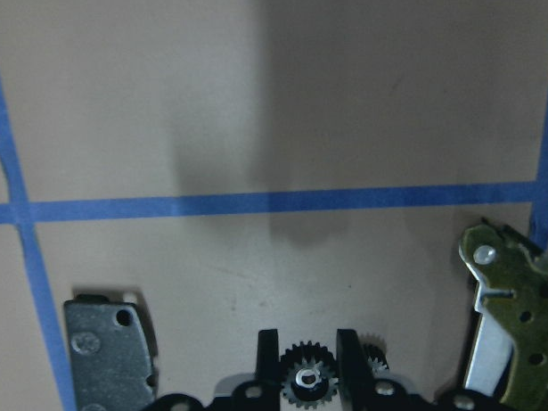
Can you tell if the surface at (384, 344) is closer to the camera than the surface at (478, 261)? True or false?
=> false
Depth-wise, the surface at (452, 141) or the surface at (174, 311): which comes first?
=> the surface at (452, 141)
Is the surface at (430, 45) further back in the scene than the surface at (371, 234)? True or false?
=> false
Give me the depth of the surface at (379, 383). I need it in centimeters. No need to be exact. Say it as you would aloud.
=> eleven centimetres
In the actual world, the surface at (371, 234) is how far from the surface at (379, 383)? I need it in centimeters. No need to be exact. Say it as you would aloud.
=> eight centimetres
